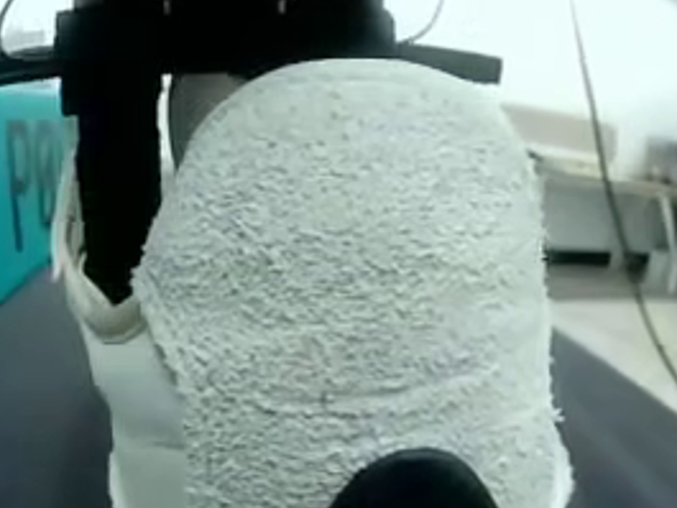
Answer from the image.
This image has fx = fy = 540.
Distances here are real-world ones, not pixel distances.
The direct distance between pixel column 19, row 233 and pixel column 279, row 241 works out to 39.3 cm.
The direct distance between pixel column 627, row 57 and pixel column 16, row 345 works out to 432.6 cm.
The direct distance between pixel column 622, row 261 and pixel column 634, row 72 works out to 150.5 cm.
